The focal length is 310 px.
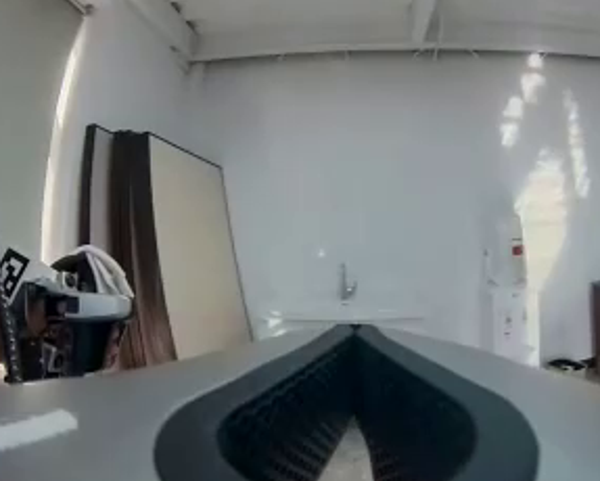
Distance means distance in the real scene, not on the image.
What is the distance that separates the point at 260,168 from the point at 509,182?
6.578 feet

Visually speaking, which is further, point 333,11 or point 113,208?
point 333,11

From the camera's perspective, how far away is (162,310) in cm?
164.7

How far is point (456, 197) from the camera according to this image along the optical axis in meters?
2.19

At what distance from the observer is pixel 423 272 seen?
225.4 centimetres

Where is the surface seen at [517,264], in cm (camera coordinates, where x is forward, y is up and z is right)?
(173.7, -20.7, 136.2)

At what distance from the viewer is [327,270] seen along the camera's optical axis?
94.79 inches

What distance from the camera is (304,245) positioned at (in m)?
2.44

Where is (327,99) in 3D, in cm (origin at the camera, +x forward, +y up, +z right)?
(239.8, 114.5, 19.7)

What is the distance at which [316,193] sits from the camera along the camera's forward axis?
2422 millimetres

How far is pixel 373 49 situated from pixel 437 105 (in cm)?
71.3

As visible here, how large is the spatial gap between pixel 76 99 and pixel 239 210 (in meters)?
1.39

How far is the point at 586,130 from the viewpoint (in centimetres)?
190.7

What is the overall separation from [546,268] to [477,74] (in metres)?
1.73

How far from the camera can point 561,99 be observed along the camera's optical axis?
1.95 meters

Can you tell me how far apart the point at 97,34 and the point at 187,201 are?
122.0cm

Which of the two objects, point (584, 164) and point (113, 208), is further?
point (584, 164)

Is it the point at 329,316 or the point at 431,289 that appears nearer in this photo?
the point at 329,316

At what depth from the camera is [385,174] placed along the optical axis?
7.564 ft

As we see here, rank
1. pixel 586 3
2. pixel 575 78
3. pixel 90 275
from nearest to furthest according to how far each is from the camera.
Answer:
pixel 90 275 → pixel 586 3 → pixel 575 78

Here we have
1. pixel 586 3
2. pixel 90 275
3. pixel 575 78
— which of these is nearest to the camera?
pixel 90 275

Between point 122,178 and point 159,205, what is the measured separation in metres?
0.28

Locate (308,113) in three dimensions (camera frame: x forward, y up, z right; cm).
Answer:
(243.2, 102.0, 4.6)
